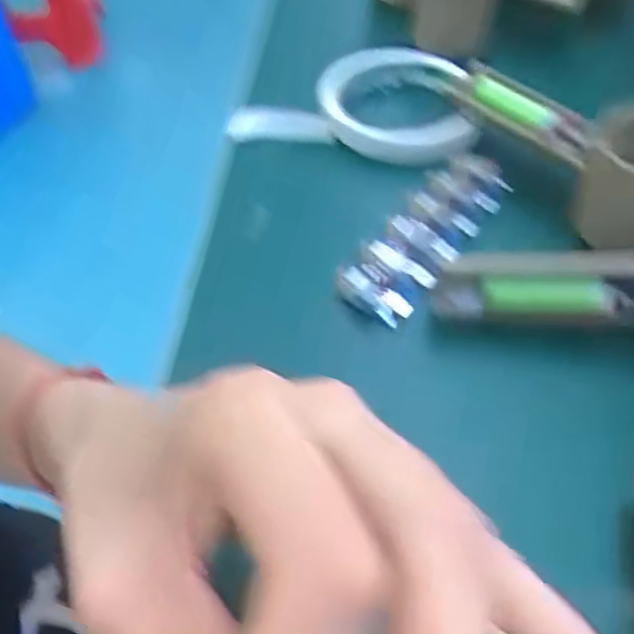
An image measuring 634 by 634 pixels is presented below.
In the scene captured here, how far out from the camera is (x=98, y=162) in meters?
1.471

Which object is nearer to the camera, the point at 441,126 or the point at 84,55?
the point at 441,126

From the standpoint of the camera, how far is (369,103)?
0.414 m

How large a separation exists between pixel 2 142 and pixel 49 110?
5.64 inches

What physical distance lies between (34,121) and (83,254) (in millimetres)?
328

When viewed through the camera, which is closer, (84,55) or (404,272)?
(404,272)

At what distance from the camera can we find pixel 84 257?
1.553 metres

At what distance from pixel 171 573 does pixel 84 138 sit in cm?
151.7

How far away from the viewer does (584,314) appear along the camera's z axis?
271 millimetres

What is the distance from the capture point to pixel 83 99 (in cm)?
143.9

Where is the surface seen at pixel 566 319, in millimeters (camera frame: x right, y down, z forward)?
(112, 1, 276)

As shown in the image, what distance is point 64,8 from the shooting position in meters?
1.388

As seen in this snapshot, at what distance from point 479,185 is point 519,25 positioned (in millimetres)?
168

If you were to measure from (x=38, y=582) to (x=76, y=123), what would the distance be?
1.325m

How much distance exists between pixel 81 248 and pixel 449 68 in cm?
134.3

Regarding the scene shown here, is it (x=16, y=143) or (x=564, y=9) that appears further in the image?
(x=16, y=143)

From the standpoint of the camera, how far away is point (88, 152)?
1476mm

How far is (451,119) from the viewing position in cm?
34.6

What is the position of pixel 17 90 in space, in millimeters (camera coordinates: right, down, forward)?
(-678, -511, 1399)

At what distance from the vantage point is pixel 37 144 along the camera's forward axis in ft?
4.741

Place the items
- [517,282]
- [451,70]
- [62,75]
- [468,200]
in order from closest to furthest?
[517,282] → [468,200] → [451,70] → [62,75]

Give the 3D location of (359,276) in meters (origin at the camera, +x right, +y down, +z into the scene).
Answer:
(0.020, -0.019, 0.291)

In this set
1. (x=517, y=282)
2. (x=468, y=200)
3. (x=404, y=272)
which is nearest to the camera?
(x=517, y=282)
